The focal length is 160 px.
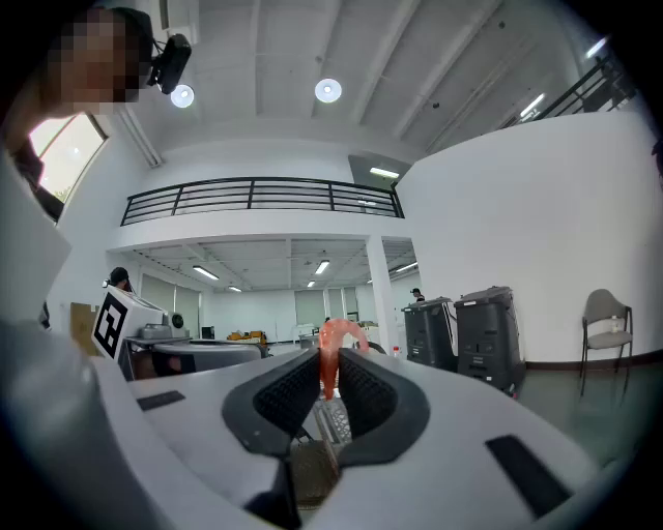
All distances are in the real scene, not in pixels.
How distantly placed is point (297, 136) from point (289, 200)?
190.3 cm

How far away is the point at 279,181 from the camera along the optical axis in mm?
2583

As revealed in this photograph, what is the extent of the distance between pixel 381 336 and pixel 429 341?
2.742 ft

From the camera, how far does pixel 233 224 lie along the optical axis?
2058 millimetres

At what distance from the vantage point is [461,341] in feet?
4.047

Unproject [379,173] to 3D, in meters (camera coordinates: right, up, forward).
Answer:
(1.627, 3.291, 4.704)

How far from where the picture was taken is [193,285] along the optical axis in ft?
14.156

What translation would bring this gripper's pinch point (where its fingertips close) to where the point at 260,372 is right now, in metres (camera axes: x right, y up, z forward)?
(-0.030, 0.000, -0.038)

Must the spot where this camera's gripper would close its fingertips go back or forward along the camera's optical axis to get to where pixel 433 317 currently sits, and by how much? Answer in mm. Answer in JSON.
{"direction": "forward", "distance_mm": 1578}

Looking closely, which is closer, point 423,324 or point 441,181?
point 423,324

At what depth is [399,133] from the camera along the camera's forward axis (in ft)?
12.669

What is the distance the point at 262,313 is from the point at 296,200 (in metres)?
4.815

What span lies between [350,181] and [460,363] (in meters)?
3.698

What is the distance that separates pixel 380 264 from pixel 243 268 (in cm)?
339.1

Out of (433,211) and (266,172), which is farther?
(266,172)

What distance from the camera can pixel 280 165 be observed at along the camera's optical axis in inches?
110.88

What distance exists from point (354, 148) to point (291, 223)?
282.1 cm

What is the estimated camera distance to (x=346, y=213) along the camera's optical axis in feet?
8.500

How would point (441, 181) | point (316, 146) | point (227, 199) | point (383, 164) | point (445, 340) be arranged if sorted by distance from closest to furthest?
point (445, 340)
point (441, 181)
point (227, 199)
point (316, 146)
point (383, 164)

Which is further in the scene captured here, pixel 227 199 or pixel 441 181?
pixel 227 199

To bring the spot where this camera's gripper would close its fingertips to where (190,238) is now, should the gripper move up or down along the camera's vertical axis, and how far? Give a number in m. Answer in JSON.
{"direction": "up", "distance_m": 0.526}

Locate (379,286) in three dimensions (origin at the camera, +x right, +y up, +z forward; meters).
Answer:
(0.766, -0.262, 2.436)

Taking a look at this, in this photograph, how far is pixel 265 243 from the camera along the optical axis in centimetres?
278.4

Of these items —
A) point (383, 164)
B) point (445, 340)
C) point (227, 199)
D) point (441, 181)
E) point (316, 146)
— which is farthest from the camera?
point (383, 164)

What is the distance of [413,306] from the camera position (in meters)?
1.901

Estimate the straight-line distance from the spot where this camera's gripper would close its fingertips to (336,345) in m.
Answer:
0.011

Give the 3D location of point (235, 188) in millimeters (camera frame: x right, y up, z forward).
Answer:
(-1708, 1443, 2341)
